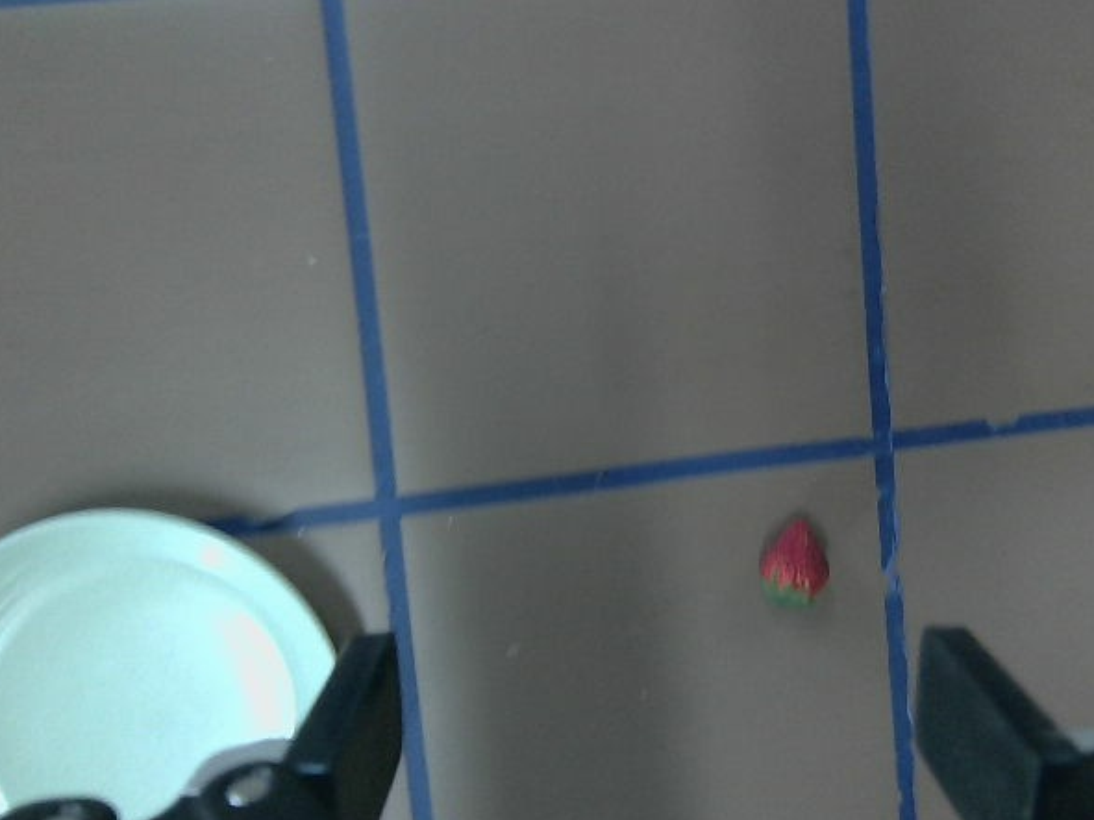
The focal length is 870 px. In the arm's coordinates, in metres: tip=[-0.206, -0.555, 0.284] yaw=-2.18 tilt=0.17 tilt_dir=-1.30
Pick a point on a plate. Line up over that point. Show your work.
Plate: pixel (149, 645)
Spot straight below the gripper: (572, 482)
Gap right in the picture ~ -0.196 m
Gap up in the picture ~ -0.067 m
Picture right, in the arm's axes = (cos(yaw), sin(yaw)) = (cos(-2.18), sin(-2.18)) = (-0.572, -0.820)
Picture up, in the arm's axes = (-sin(yaw), cos(yaw)) = (0.820, -0.572)
Move = gap right * picture right + gap up * picture up = -0.196 * (-0.572, -0.820) + (-0.067) * (0.820, -0.572) = (0.057, 0.199) m
Goal = tip + move = (-0.206, -0.555) + (0.057, 0.199) = (-0.149, -0.356) m
Length of the move = sqrt(0.057**2 + 0.199**2) = 0.207 m
Lined up to begin with (within 0.02 m)? 0.207 >= 0.02, so no
